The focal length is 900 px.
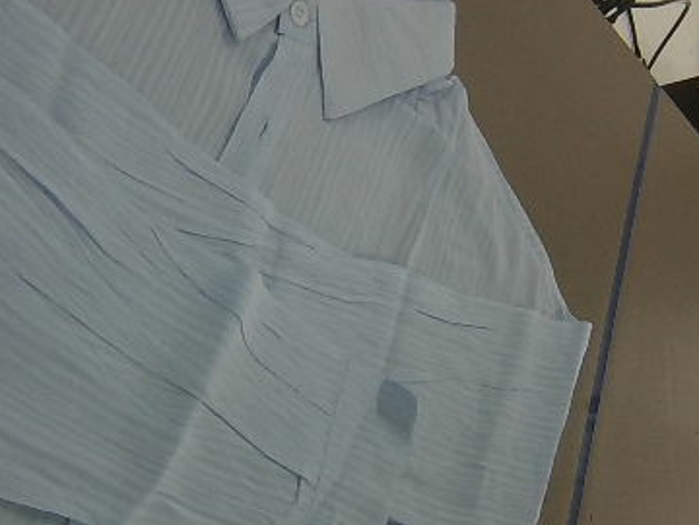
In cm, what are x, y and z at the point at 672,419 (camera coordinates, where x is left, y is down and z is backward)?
(-25.0, 12.1, -70.5)

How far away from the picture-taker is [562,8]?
0.64 metres

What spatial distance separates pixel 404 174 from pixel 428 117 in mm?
38

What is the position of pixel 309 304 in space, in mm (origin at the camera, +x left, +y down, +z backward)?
(20, 21, -442)

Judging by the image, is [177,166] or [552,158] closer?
[177,166]

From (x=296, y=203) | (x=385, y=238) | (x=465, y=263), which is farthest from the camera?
(x=465, y=263)

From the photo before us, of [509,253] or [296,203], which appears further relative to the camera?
[509,253]

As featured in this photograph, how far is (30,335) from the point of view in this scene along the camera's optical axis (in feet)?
1.10

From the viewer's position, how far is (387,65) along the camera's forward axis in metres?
0.49

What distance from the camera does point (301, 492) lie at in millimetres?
423

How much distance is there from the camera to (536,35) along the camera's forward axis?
2.016ft

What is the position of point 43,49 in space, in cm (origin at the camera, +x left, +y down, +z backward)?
(12.0, -8.3, -35.5)

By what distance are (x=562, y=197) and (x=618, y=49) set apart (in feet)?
0.48

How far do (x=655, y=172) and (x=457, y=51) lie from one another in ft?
0.81

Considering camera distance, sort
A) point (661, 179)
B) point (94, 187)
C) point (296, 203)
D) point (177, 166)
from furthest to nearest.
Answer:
point (661, 179) > point (296, 203) > point (177, 166) > point (94, 187)

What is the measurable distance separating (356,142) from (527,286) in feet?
0.54

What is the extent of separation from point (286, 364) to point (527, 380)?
0.19 m

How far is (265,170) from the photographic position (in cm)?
43.2

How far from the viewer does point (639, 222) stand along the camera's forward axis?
27.30 inches

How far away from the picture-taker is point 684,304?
73.5 cm

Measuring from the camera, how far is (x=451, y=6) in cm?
53.7

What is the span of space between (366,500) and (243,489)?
3.12 inches
